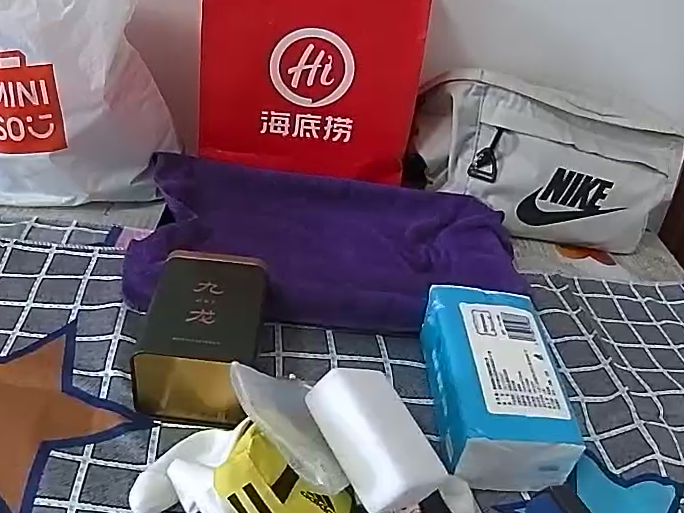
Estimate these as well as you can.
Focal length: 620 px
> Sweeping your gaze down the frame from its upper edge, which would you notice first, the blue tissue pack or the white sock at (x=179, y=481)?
the blue tissue pack
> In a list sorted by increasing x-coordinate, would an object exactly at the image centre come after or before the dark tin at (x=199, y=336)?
after
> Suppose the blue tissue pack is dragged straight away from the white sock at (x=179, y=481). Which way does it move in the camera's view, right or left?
right
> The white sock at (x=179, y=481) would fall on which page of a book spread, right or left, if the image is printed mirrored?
right
